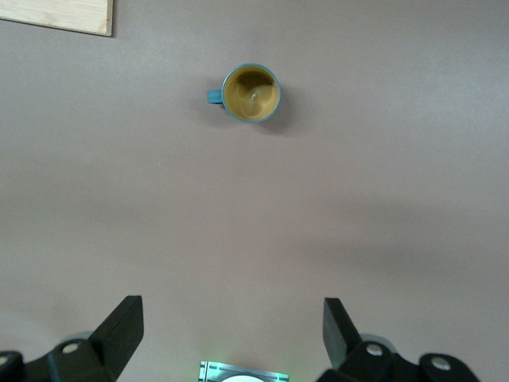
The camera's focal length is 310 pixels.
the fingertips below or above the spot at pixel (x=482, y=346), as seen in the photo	above
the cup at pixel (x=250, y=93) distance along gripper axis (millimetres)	381
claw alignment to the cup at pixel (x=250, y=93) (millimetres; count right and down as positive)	[+4, -184]
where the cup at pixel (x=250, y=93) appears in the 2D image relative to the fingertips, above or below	above
